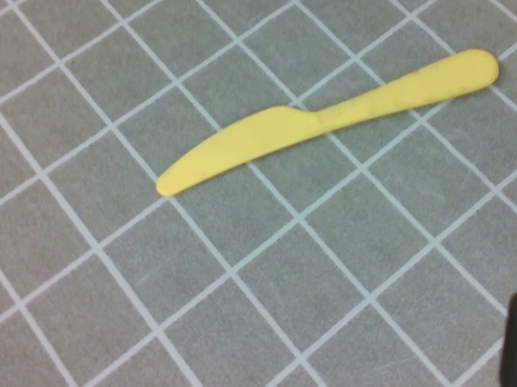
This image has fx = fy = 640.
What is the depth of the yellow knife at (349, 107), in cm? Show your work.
Physical size ≈ 17.3 cm
Edges: (165, 170), (493, 58)
Size in pixels = √((493 - 165)² + (170 - 58)²) = 347 px
Depth = focal length × physical size / size in pixels = 640 × 17.3 / 347 = 31.9 cm
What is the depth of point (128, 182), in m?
0.309
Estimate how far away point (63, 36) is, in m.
0.344
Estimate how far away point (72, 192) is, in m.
0.307
